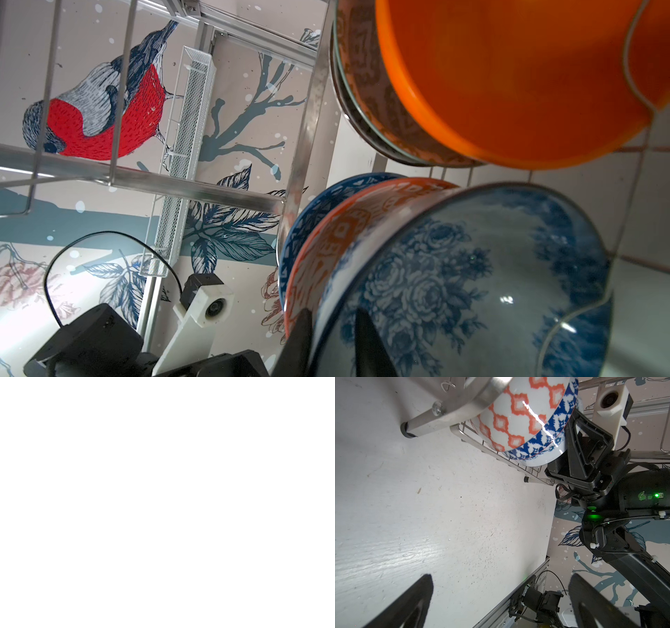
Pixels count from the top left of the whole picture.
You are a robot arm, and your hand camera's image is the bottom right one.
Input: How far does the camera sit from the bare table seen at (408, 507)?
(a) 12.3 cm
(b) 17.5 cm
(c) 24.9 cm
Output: (b) 17.5 cm
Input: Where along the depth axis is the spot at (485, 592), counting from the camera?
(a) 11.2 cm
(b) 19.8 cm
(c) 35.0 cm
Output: (c) 35.0 cm
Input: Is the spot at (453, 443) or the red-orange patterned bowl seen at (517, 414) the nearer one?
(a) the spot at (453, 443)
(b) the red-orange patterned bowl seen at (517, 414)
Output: (b) the red-orange patterned bowl seen at (517, 414)
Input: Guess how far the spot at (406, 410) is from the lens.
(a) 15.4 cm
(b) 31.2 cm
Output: (a) 15.4 cm
